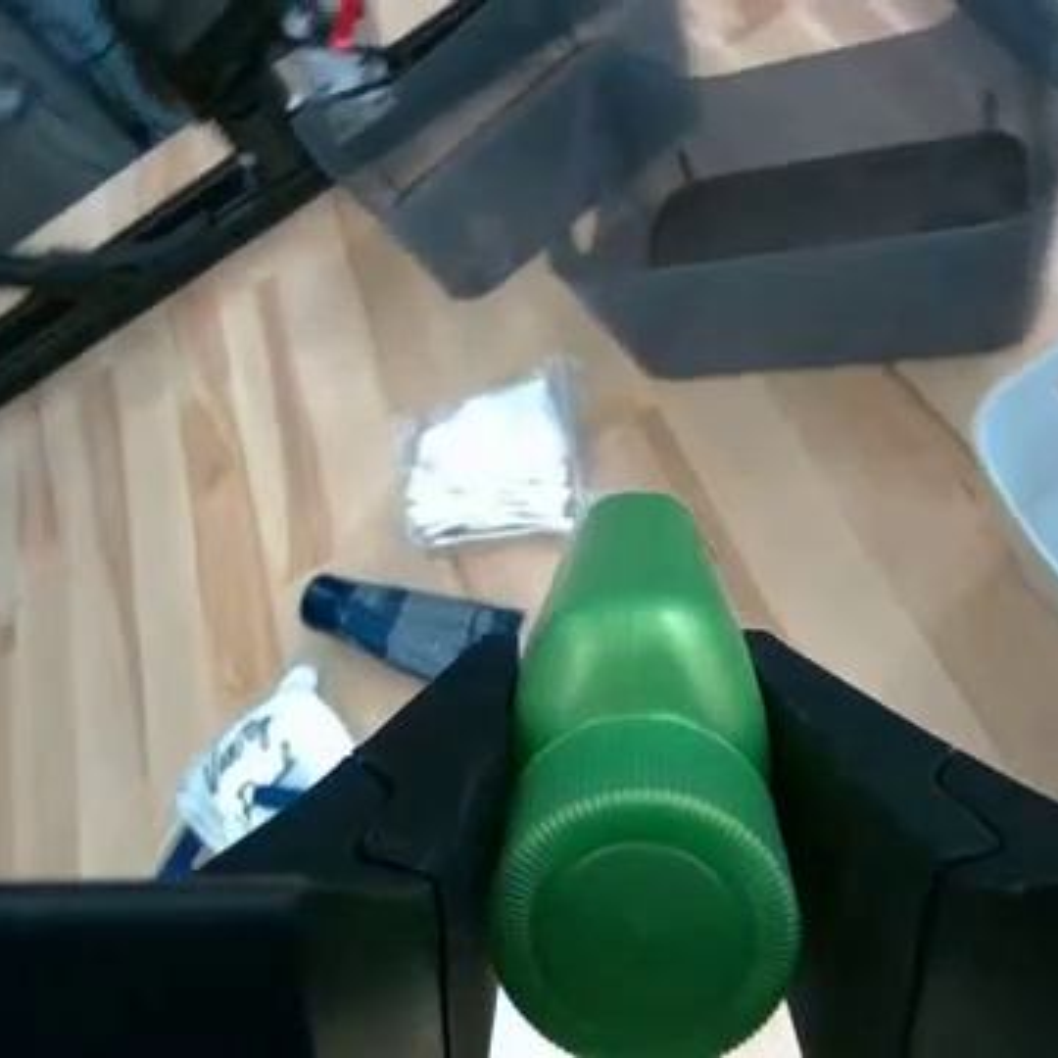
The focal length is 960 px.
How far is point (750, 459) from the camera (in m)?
0.415
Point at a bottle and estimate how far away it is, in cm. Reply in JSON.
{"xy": [636, 733], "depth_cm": 7.5}
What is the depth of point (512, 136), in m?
0.466
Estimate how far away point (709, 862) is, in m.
0.068
